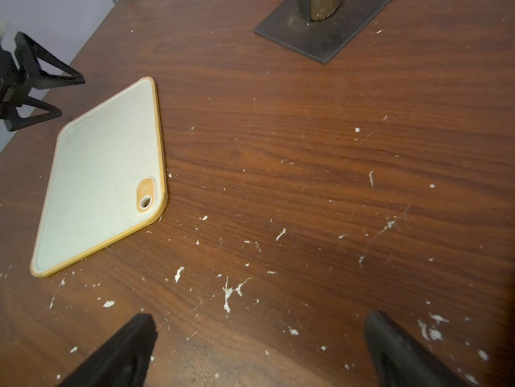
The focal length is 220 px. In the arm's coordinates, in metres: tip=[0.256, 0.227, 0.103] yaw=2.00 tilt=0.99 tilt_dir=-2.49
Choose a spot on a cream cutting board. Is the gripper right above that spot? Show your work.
Cream cutting board: at (101, 174)
Spot straight below the gripper: (286, 318)
Gap right in the image ≈ -0.255 m
Gap up in the image ≈ 0.168 m
Image right, in the arm's axes = (cos(yaw), sin(yaw)) = (cos(2.00), sin(2.00)) = (-0.416, 0.909)
Image up, in the arm's axes = (-sin(yaw), cos(yaw)) = (-0.909, -0.416)
Move = gap right * image right + gap up * image up = -0.255 * (-0.416, 0.909) + 0.168 * (-0.909, -0.416) = (-0.047, -0.302) m
Goal = tip + move = (0.256, 0.227) + (-0.047, -0.302) = (0.209, -0.075) m
Length of the move = sqrt((-0.047)^2 + (-0.302)^2) = 0.306 m
Lined up (within 0.02 m)? 0.306 >= 0.02, so no
